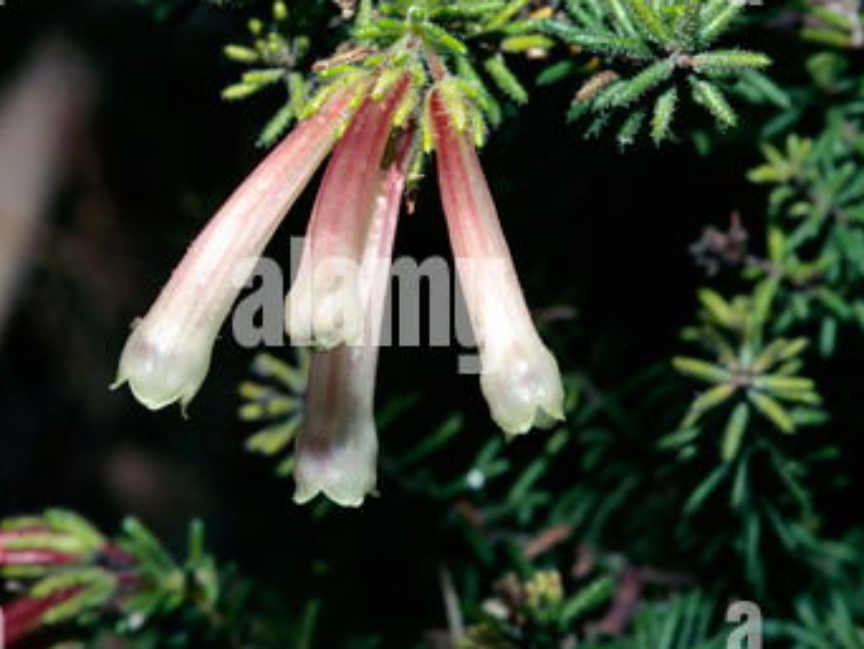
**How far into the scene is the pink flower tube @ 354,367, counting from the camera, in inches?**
3.8

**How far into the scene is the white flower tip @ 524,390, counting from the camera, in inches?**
3.7

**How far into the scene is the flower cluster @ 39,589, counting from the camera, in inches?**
4.6

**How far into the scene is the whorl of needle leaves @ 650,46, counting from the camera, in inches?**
3.7

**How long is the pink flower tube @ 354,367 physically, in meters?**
0.025

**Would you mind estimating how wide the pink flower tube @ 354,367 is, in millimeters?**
4

